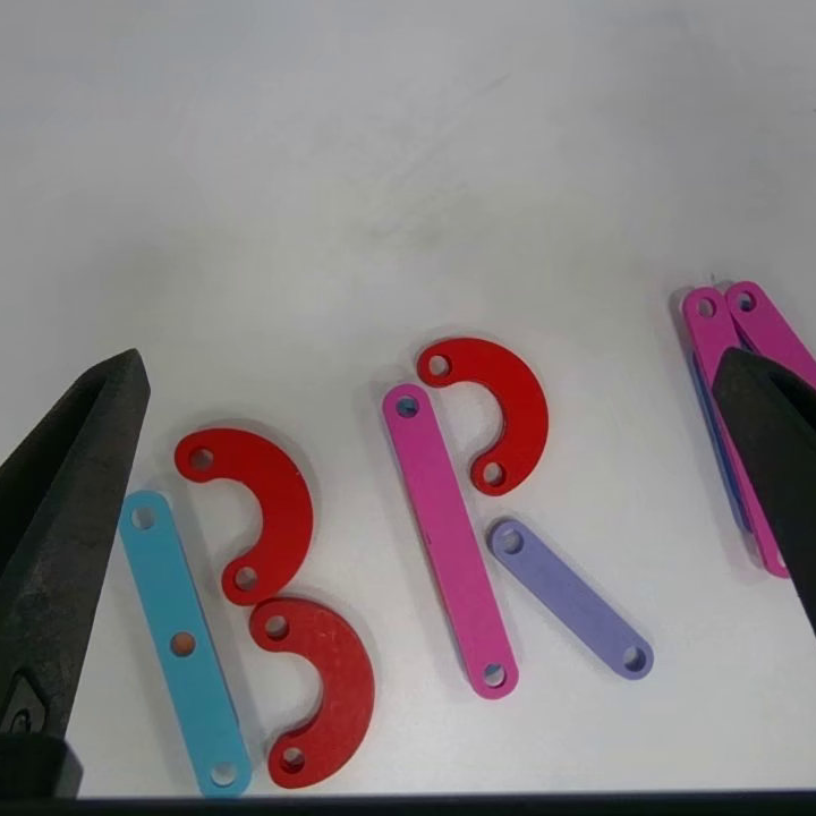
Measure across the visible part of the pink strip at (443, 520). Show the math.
Physical size ≈ 13.2 cm
Edge pixels: (399, 385), (501, 696)
Apparent size = √((501 − 399)² + (696 − 385)²) = 327 px
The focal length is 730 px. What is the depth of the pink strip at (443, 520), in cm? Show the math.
Depth = focal length × physical size ÷ apparent size = 730 × 13.2 ÷ 327 = 29.5 cm
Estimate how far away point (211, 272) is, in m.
0.308
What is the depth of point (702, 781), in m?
0.305
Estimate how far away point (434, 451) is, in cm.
29.9
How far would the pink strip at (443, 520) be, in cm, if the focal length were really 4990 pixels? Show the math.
Depth = focal length × physical size ÷ apparent size = 4990 × 13.2 ÷ 327 = 201.4 cm
